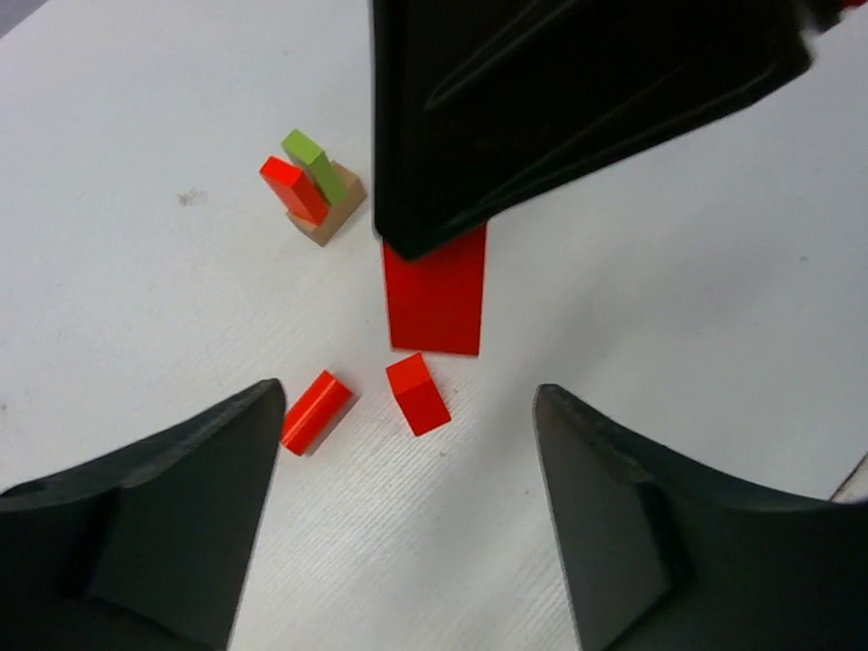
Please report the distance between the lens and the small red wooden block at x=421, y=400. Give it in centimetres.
31.5 cm
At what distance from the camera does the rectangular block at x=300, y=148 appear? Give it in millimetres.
304 mm
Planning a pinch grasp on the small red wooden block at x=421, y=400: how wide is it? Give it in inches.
0.9 in
